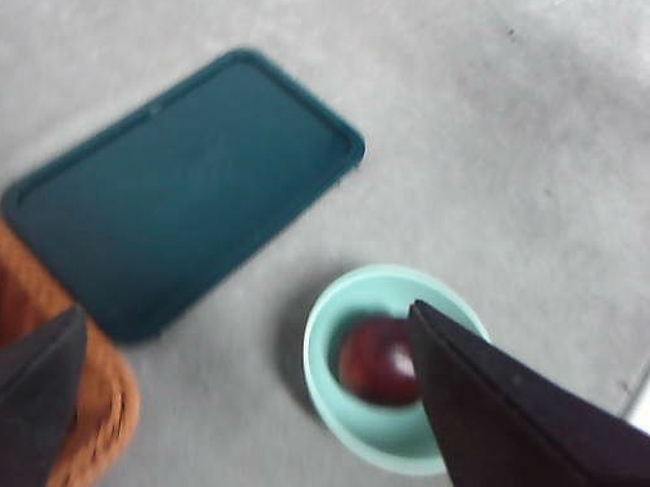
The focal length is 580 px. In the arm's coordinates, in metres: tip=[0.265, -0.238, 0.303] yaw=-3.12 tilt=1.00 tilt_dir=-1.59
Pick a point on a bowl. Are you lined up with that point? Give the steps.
Bowl: pixel (336, 364)
Where the gripper would land, going straight down: below the image
Gap right in the image ≈ 0.075 m
Gap up in the image ≈ 0.085 m
Image right, in the arm's axes = (cos(yaw), sin(yaw)) = (cos(-3.12), sin(-3.12)) = (-1.000, -0.022)
Image up, in the arm's axes = (-sin(yaw), cos(yaw)) = (0.022, -1.000)
Move = gap right · image right + gap up · image up = 0.075 · (-1.000, -0.022) + 0.085 · (0.022, -1.000) = (-0.073, -0.087) m
Goal = tip + move = (0.265, -0.238) + (-0.073, -0.087) = (0.192, -0.325) m
Distance to move = √((-0.073)² + (-0.087)²) = 0.114 m
Lined up (within 0.02 m)? 0.114 ≥ 0.02, so no
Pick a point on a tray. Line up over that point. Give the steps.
Tray: pixel (182, 186)
Where the gripper would land, going straight down: below the image
Gap right in the image ≈ -0.037 m
Gap up in the image ≈ 0.221 m
Image right, in the arm's axes = (cos(yaw), sin(yaw)) = (cos(-3.12), sin(-3.12)) = (-1.000, -0.022)
Image up, in the arm's axes = (-sin(yaw), cos(yaw)) = (0.022, -1.000)
Move = gap right · image right + gap up · image up = -0.037 · (-1.000, -0.022) + 0.221 · (0.022, -1.000) = (0.042, -0.220) m
Goal = tip + move = (0.265, -0.238) + (0.042, -0.220) = (0.307, -0.458) m
Distance to move = √(0.042² + (-0.220)²) = 0.224 m
Lined up before moving (within 0.02 m)? 0.224 ≥ 0.02, so no
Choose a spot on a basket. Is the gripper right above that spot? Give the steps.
Basket: pixel (23, 296)
Where the gripper would land, going straight down: below the image
Gap right in the image ≈ -0.122 m
Gap up in the image ≈ 0.102 m
Image right, in the arm's axes = (cos(yaw), sin(yaw)) = (cos(-3.12), sin(-3.12)) = (-1.000, -0.022)
Image up, in the arm's axes = (-sin(yaw), cos(yaw)) = (0.022, -1.000)
Move = gap right · image right + gap up · image up = -0.122 · (-1.000, -0.022) + 0.102 · (0.022, -1.000) = (0.124, -0.099) m
Goal = tip + move = (0.265, -0.238) + (0.124, -0.099) = (0.389, -0.337) m
Distance to move = √(0.124² + (-0.099)²) = 0.159 m
Lined up (within 0.02 m)? 0.159 ≥ 0.02, so no
